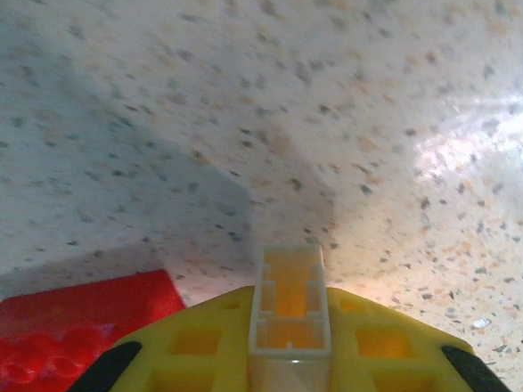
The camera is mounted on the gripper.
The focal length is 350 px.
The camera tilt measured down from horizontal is 59°.
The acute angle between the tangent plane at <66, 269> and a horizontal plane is 0°.
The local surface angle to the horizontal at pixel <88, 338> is 36°.
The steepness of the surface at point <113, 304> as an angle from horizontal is 90°.
